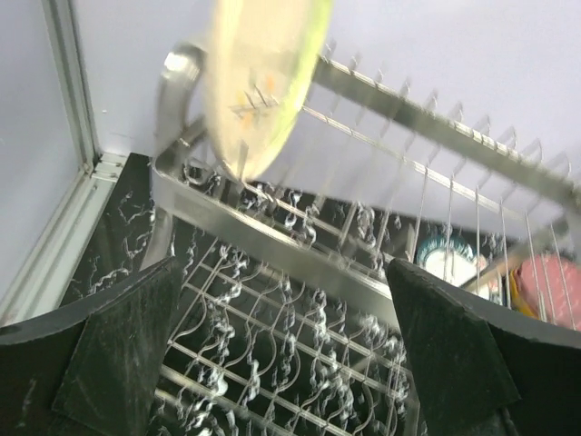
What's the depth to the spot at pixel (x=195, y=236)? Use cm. 62.9 cm
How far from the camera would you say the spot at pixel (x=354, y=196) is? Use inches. 31.3 in
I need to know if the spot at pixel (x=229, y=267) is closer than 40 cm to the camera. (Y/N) N
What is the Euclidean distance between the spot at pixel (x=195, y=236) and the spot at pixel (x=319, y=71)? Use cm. 36.8 cm
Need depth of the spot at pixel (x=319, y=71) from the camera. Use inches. 15.2 in
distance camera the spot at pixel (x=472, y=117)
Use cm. 61.9 cm
